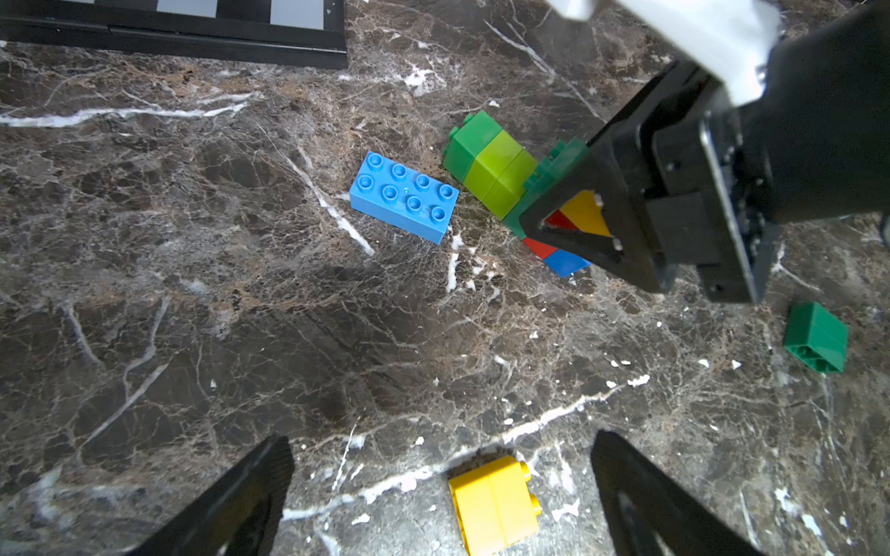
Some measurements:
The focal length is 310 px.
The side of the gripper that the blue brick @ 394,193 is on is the left.
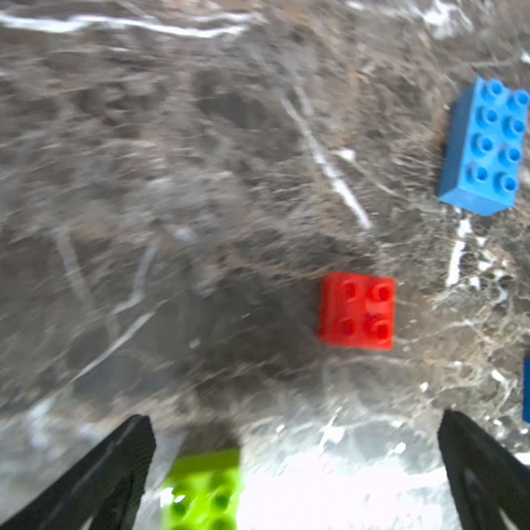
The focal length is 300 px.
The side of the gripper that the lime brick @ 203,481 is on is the left.
